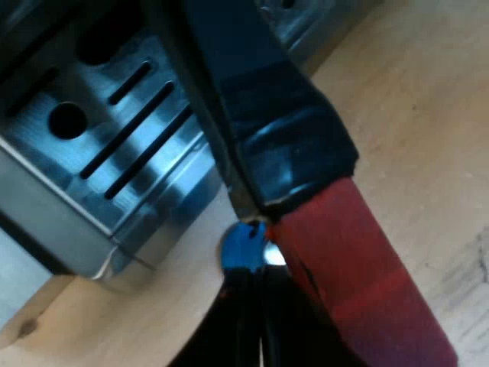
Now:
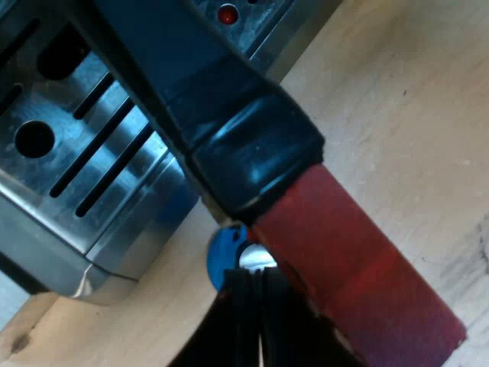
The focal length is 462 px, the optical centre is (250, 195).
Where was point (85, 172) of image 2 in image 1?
[115, 157]
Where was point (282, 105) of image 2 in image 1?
moved
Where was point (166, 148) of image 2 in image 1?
[194, 141]
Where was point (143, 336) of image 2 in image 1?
[152, 327]
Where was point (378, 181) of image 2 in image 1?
[386, 189]
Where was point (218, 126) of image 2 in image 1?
moved
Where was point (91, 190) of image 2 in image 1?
[120, 175]
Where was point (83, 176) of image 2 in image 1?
[113, 161]
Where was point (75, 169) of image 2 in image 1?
[105, 153]
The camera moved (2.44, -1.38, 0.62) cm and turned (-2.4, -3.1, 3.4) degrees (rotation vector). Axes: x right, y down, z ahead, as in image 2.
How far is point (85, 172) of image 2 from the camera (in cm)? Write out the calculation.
In image 1: (115, 157)
Lens distortion: small
Corrected for the turn = (115, 157) rotated by (2.4, 3.1, -3.4) degrees = (139, 145)
Disparity in x = 139 − 85 = 54 px
Pixels from centre = 139 − 250 = -111 px
Depth = (focal length × move right − pixels from centre × move ahead) / disparity = (462 × 2.44 − (-111) × 0.62) / 54 = (1127.28 − (-68.82)) / 54 = 1196.1 / 54 = 22.1 cm
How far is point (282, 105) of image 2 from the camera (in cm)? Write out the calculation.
In image 1: it moved, so can't triangulate
Depth ≈ 9.6 cm
